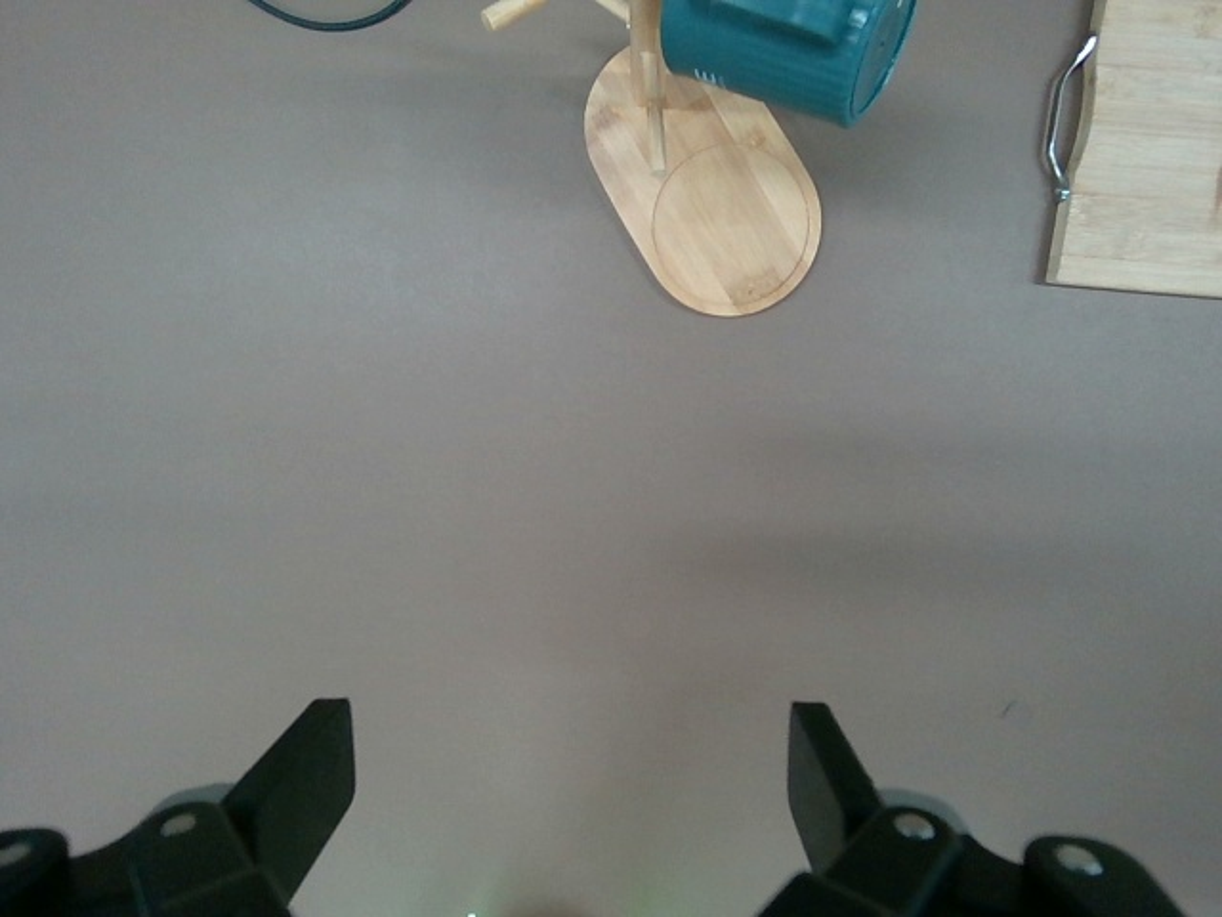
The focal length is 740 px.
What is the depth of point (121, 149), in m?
0.572
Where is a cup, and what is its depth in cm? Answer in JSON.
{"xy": [793, 54], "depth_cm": 32.3}
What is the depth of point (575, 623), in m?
0.632
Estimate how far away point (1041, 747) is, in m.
0.645
